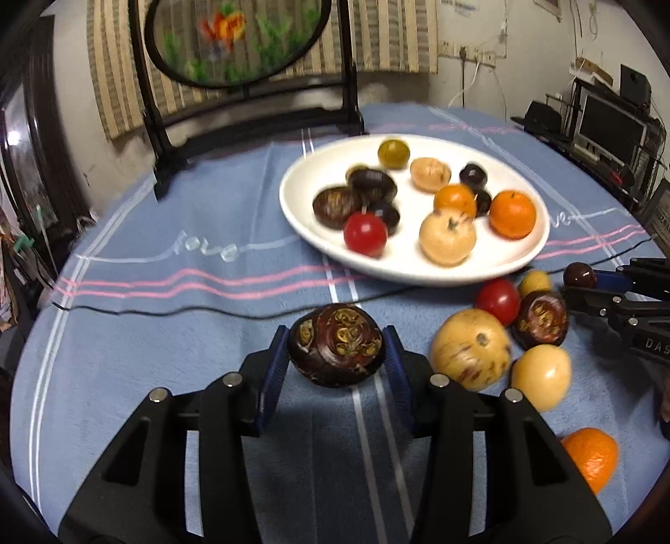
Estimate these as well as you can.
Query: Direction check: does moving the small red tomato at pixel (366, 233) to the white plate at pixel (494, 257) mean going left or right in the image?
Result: right
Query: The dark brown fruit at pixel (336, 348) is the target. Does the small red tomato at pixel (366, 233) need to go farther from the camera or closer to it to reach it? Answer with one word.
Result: closer
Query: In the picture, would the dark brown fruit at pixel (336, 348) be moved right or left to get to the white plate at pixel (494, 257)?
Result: right
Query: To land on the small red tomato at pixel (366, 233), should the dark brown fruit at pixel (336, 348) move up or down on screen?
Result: up
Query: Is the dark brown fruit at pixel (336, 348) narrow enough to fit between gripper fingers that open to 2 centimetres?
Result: Nope
